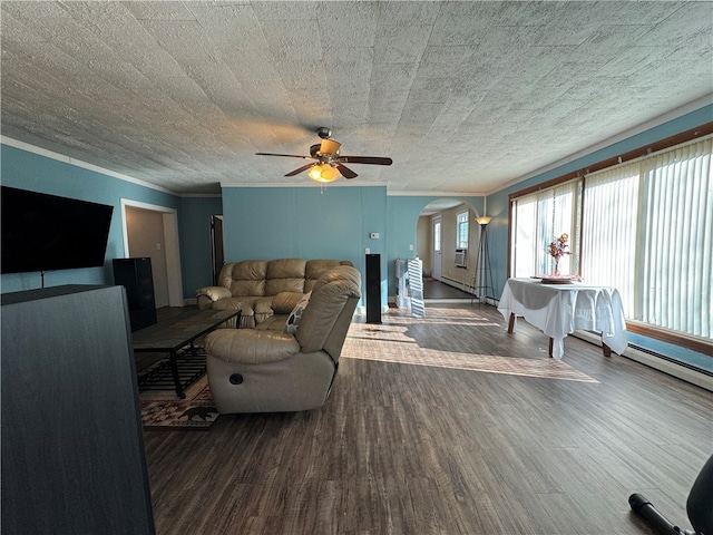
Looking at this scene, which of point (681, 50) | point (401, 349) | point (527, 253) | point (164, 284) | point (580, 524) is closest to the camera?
point (580, 524)

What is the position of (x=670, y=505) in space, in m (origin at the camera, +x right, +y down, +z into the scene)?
(1.51, 1.14, 1.41)

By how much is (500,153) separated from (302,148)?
252cm

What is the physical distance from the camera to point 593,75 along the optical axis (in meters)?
2.08

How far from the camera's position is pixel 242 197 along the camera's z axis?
5.31m

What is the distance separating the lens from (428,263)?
10.8 m

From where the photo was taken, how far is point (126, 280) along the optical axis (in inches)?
172

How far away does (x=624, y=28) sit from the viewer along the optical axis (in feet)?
5.38

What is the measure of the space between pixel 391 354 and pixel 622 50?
3094 millimetres

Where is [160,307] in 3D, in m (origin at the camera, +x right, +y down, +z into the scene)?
(-4.09, 0.83, 6.12)

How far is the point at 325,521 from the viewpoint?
1344 millimetres

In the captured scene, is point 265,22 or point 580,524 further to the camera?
point 265,22

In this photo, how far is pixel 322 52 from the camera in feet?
5.87

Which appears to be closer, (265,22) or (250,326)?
(265,22)

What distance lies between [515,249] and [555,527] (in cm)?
487

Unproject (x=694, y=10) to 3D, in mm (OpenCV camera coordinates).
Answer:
(1756, -1334, 1521)

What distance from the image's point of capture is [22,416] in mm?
510

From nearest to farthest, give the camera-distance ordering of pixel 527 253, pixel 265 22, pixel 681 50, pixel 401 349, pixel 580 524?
pixel 580 524 → pixel 265 22 → pixel 681 50 → pixel 401 349 → pixel 527 253

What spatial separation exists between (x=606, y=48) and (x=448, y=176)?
3227 mm

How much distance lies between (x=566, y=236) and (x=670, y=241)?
0.87 meters

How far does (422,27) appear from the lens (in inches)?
62.9

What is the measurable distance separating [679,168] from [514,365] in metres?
2.37

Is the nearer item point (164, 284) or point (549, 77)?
point (549, 77)
